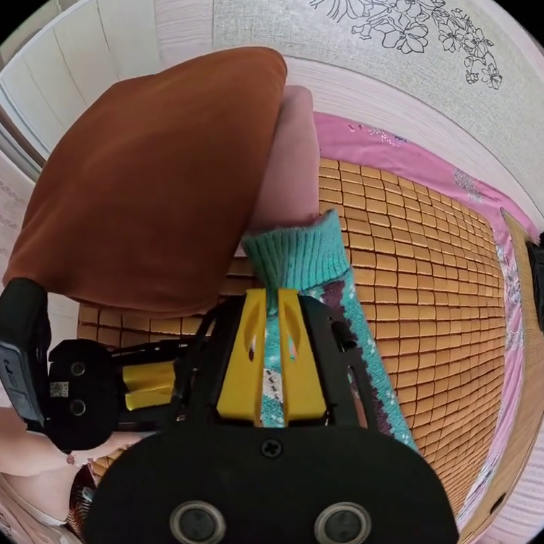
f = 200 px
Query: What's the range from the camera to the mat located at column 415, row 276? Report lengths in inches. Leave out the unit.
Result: 9.9
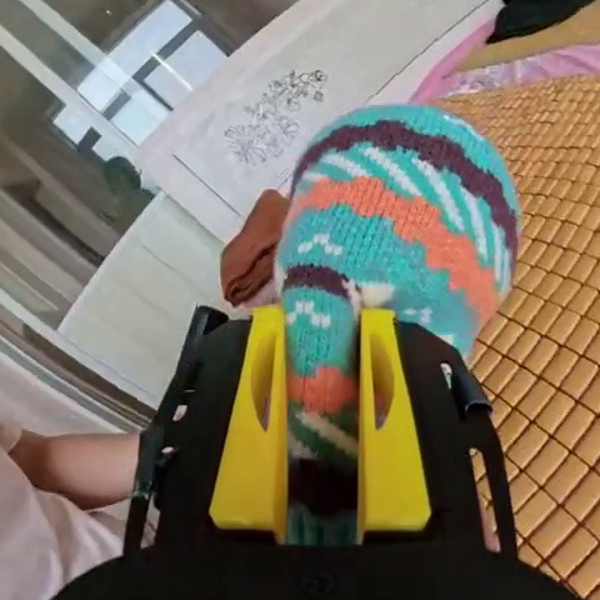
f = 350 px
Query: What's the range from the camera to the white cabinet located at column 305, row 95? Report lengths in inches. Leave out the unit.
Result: 42.5
